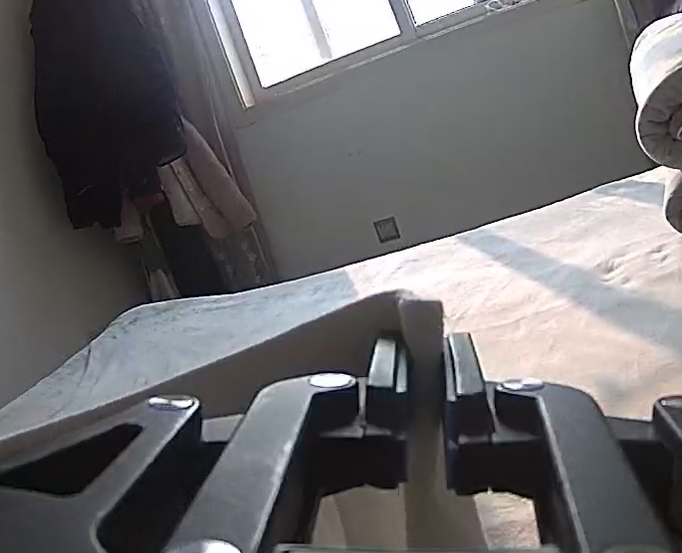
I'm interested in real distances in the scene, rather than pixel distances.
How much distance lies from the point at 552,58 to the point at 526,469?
8.517ft

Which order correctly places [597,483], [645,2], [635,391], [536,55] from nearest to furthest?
[597,483] → [635,391] → [645,2] → [536,55]

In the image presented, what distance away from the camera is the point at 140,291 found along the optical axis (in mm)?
3034

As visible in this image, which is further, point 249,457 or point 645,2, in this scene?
point 645,2

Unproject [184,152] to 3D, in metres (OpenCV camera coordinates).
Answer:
(-0.593, -0.454, 2.726)

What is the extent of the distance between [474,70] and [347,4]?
59.7 centimetres

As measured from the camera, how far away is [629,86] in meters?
2.382

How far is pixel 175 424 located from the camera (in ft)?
0.283

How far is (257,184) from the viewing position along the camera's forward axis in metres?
2.936

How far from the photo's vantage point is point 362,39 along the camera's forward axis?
110.18 inches

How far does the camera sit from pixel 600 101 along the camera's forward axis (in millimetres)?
2445

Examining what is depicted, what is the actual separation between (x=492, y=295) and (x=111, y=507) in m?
1.117

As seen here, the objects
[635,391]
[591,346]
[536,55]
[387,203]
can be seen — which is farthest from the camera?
[387,203]

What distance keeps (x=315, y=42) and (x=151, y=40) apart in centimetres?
65.3

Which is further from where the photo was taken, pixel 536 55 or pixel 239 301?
pixel 536 55

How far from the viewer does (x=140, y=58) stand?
2.623 metres

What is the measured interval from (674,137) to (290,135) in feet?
6.661

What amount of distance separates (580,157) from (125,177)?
1658 mm

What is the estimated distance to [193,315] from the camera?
1.813 meters

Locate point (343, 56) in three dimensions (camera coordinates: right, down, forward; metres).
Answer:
(0.004, -0.836, 2.742)

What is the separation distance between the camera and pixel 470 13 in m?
2.575

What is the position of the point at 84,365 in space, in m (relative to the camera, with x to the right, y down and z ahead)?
(-0.619, 0.226, 1.712)
